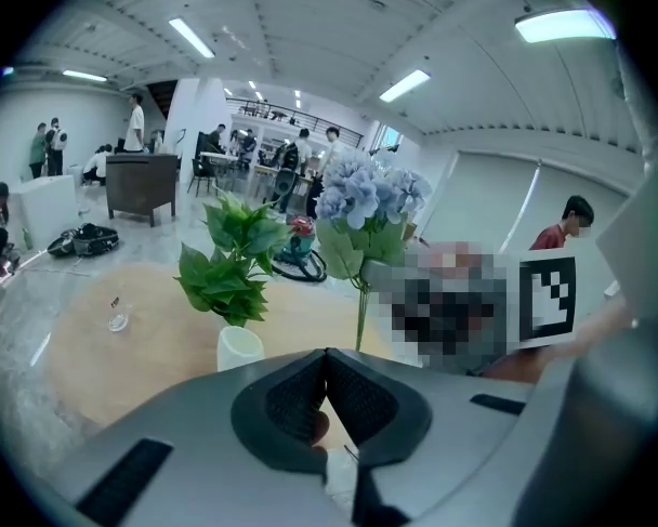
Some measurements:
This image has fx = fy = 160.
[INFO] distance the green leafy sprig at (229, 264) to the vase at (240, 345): 6 inches.
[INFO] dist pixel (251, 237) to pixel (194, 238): 67 inches.
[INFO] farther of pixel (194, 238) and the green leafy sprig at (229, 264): Pixel (194, 238).
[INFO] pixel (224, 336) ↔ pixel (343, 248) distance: 7 inches.
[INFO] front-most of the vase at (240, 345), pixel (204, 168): The vase at (240, 345).
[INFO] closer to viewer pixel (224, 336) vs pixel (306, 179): Pixel (224, 336).
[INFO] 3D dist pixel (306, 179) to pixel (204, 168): 77 inches.
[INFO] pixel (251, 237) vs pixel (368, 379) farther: Pixel (251, 237).
